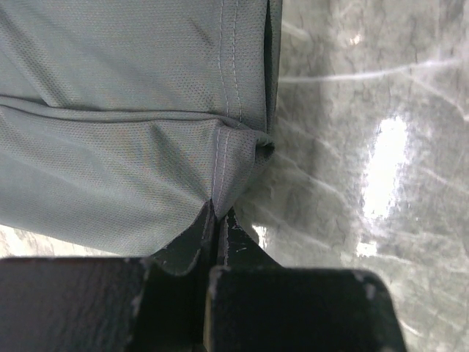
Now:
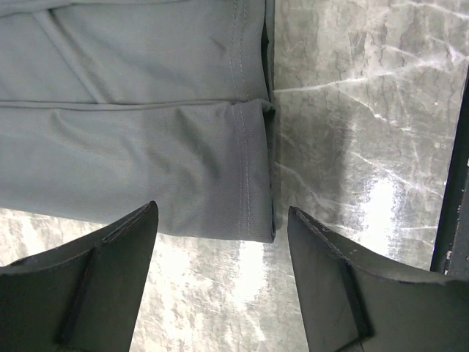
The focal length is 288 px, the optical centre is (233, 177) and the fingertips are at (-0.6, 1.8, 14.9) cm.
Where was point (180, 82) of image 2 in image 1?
[152, 84]
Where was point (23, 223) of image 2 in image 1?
[6, 232]
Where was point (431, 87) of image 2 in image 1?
out of view
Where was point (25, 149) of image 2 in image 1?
out of view
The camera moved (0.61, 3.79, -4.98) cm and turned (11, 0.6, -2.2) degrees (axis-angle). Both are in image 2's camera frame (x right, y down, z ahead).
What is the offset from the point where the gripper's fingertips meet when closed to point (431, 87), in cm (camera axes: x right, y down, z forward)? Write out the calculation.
Same point in image 1: out of view, so can't triangulate
Depth by eye ≈ 15.2 cm
Right of the camera ≈ 10.6 cm
Down from the camera ≈ -4.8 cm
From the fingertips = (right, down, depth) - fingertips = (10.6, -4.8, 15.2) - (-0.6, 1.8, 14.9) = (11.2, -6.6, 0.3) cm
Between the fingers? no
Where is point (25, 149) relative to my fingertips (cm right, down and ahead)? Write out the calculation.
Same point in image 1: out of view, so can't triangulate
Depth by eye ≈ 24.0 cm
Right of the camera ≈ -17.6 cm
Down from the camera ≈ -2.4 cm
From the fingertips = (right, down, depth) - fingertips = (-17.6, -2.4, 24.0) - (-0.6, 1.8, 14.9) = (-17.0, -4.2, 9.1) cm
Between the fingers? no
